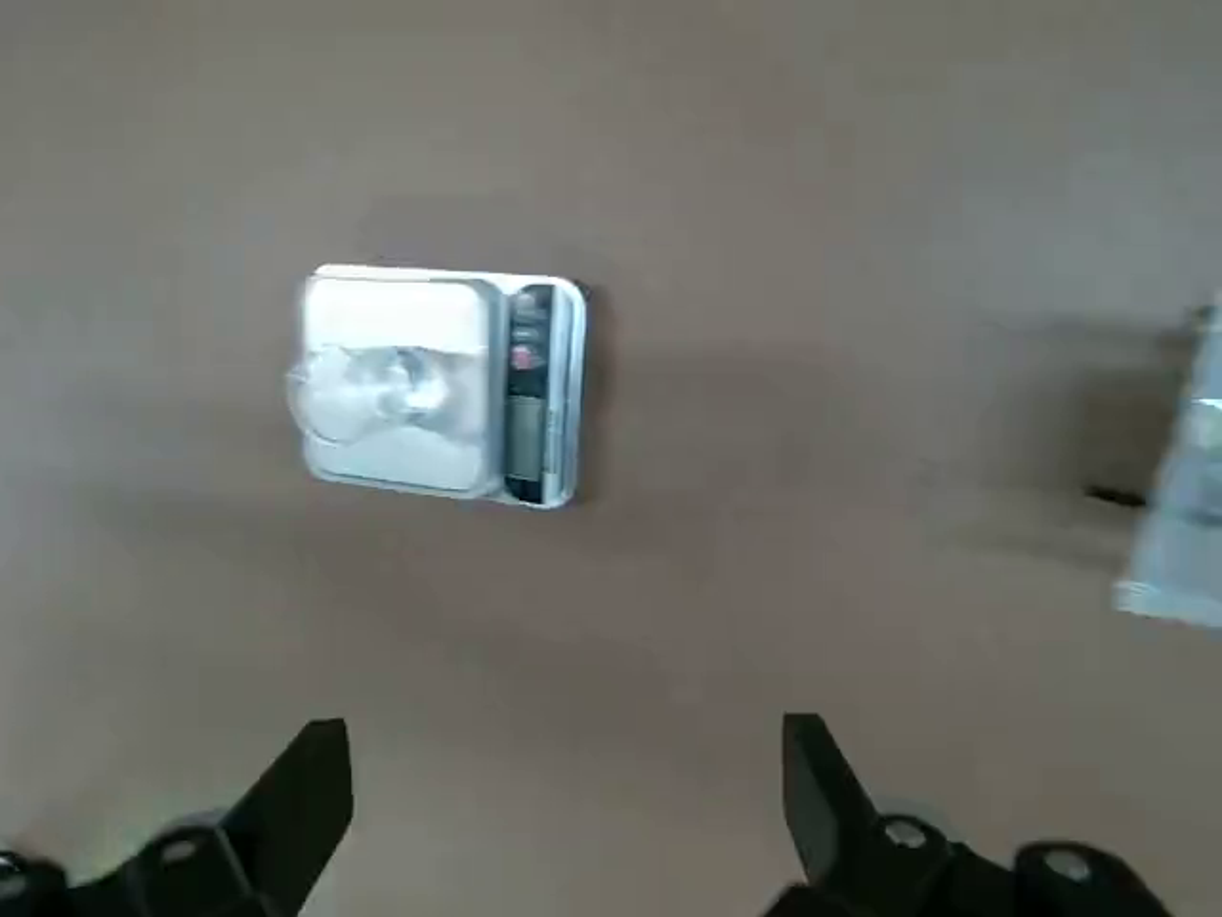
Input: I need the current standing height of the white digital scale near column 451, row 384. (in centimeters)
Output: 3.8 cm
